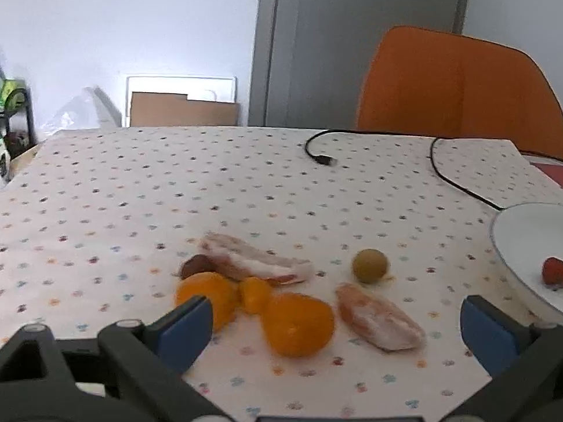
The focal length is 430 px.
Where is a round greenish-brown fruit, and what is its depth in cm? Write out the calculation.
Position in the image: (371, 265)
Edge pixels: (351, 266), (389, 266)
Apparent size = 389 - 351 = 38 px
Real size ~ 2.8 cm
Distance = focal length * real size / apparent size = 430 * 2.8 / 38 = 31.7 cm
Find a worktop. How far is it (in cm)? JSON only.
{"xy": [112, 206], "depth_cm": 36.2}
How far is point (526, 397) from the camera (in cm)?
6.6
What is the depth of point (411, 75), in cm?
79.1
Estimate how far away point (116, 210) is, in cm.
35.8
